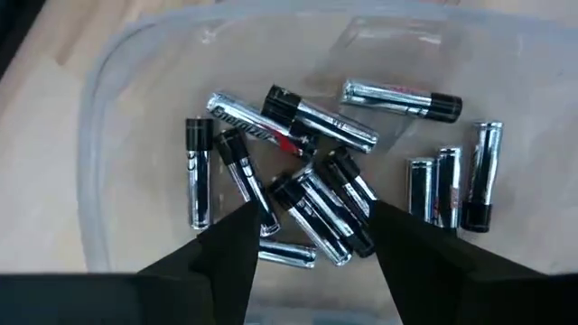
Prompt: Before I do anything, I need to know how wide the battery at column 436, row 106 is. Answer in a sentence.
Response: A gripper closing on the battery at column 436, row 106 needs an opening of about 11mm.

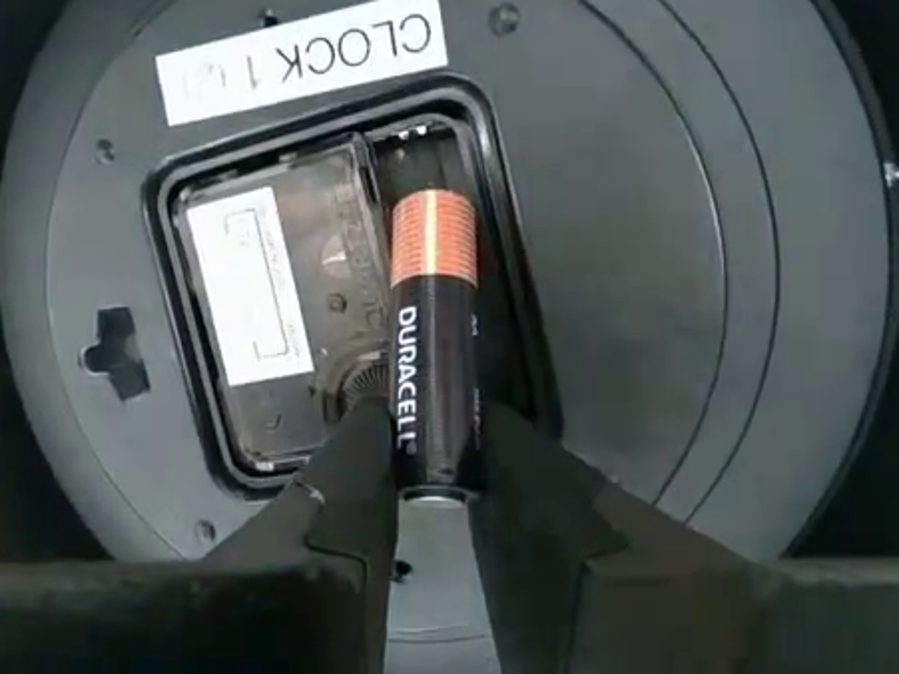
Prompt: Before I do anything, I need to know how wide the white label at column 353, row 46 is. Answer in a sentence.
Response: A gripper closing on the white label at column 353, row 46 needs an opening of about 13mm.

